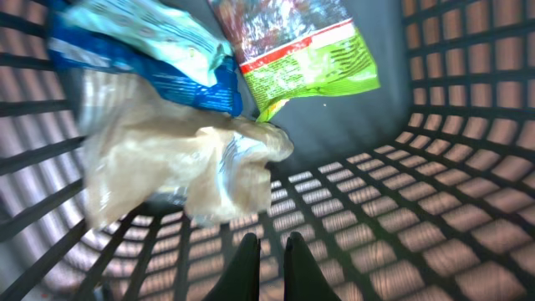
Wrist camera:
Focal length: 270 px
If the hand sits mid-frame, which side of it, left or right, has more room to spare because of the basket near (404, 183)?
left
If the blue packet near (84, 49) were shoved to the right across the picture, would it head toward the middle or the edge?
the middle
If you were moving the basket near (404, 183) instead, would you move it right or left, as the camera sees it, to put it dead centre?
left
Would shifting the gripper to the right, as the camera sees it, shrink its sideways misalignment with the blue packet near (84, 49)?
no
